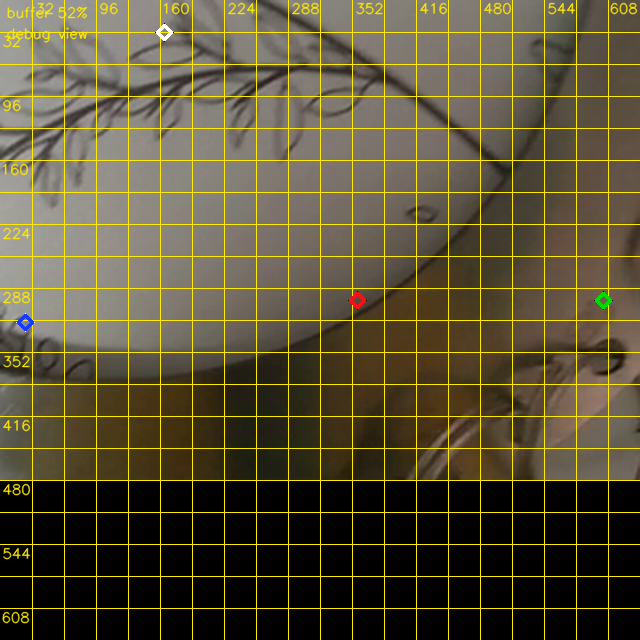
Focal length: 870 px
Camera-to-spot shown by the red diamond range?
Around 8.9cm

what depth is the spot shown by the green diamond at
Around 9.3cm

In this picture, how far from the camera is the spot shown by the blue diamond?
Around 8.6cm

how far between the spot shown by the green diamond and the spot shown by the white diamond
Around 5.3cm

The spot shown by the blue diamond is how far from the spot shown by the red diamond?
Around 3.3cm

